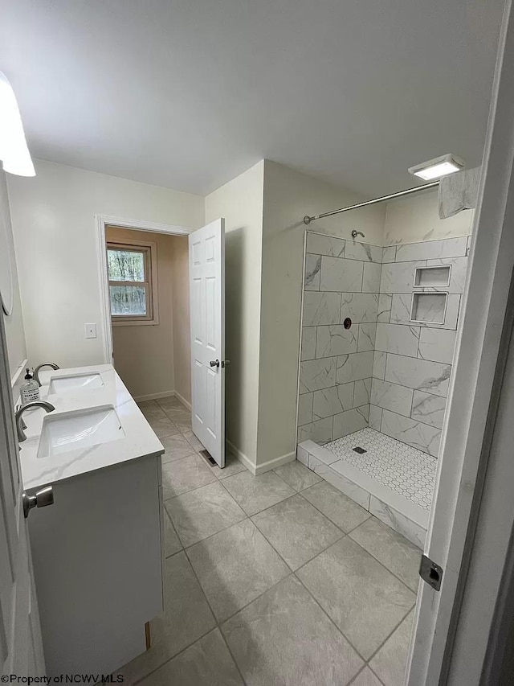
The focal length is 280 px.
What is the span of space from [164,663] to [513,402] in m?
1.60

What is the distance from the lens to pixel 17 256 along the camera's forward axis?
6.45 ft

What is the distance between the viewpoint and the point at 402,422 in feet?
9.01

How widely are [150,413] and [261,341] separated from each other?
207 centimetres

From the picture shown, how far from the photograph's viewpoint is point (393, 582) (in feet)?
4.84

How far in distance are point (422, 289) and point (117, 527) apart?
9.13ft

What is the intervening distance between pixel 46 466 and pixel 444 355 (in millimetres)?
2787

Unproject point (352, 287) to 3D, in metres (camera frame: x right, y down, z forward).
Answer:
(0.90, -0.52, 2.63)

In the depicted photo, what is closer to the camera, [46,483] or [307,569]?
[46,483]

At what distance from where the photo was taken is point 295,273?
2234 millimetres

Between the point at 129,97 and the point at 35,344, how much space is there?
1.77 metres

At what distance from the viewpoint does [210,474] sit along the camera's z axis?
2309 millimetres

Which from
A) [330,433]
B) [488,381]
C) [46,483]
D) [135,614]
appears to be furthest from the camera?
[330,433]

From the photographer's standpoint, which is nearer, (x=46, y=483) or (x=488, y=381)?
(x=488, y=381)

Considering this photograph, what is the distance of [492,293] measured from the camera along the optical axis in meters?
0.41

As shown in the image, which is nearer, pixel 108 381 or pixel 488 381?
pixel 488 381

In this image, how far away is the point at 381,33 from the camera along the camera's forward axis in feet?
3.24

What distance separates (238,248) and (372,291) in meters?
1.43

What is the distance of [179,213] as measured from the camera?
2.58 m

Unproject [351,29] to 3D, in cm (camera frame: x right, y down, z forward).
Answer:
(33, -109, 98)

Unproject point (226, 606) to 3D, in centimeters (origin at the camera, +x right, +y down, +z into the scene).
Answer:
(-15, 126, 134)

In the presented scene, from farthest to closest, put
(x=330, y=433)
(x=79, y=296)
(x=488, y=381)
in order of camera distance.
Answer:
1. (x=330, y=433)
2. (x=79, y=296)
3. (x=488, y=381)

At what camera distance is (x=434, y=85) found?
1.21 m
